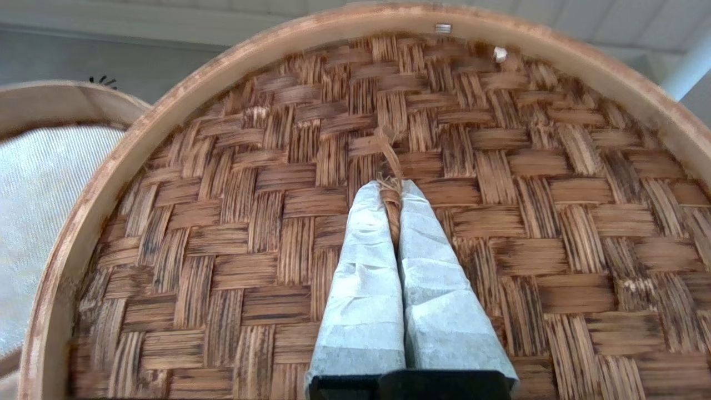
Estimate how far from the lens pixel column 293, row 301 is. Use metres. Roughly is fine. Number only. 0.14
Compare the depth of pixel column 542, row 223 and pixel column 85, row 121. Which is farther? pixel column 85, row 121
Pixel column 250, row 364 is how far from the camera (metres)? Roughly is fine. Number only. 0.13
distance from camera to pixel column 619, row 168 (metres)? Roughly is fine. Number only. 0.16
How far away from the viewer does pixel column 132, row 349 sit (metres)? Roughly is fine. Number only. 0.14
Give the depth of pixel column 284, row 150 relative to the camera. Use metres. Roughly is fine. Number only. 0.18
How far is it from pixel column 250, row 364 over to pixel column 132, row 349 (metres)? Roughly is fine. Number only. 0.05
